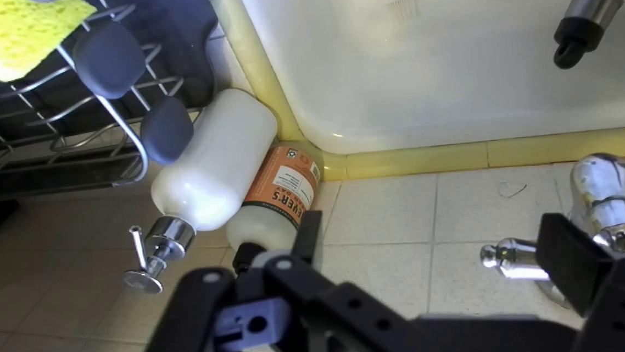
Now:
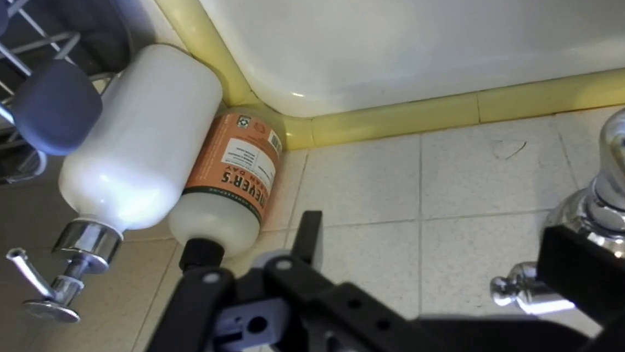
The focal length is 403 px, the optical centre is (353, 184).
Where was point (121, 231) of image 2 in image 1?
[195, 229]
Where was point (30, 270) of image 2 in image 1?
[140, 244]
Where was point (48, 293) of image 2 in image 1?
[145, 265]
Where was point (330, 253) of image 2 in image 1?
[355, 266]
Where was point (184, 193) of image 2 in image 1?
[243, 205]
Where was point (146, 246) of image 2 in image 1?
[199, 252]
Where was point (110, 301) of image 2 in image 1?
[167, 295]
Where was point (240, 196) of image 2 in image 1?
[286, 211]
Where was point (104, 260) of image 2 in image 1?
[182, 247]
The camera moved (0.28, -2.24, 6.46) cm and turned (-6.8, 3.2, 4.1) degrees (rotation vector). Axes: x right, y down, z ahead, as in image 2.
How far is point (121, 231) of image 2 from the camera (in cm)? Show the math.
In image 1: (195, 229)
Lens distortion: small
Corrected for the turn = (195, 229) rotated by (6.8, -3.2, -4.1) degrees = (172, 194)
Parallax in x = 172 - 121 = 51 px
Pixels from centre = 172 - 353 = -181 px
Depth = (focal length × move right - pixels from centre × move ahead) / parallax = (403 × 0.28 - (-181) × 6.46) / 51 = (112.84 - (-1169.26)) / 51 = 1282.1 / 51 = 25.1 cm
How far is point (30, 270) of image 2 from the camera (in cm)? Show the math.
In image 1: (140, 244)
Lens distortion: small
Corrected for the turn = (140, 244) rotated by (6.8, -3.2, -4.1) degrees = (117, 213)
Parallax in x = 117 - 30 = 87 px
Pixels from centre = 117 - 353 = -236 px
Depth = (focal length × move right - pixels from centre × move ahead) / parallax = (403 × 0.28 - (-236) × 6.46) / 87 = (112.84 - (-1524.56)) / 87 = 1637.4 / 87 = 18.8 cm
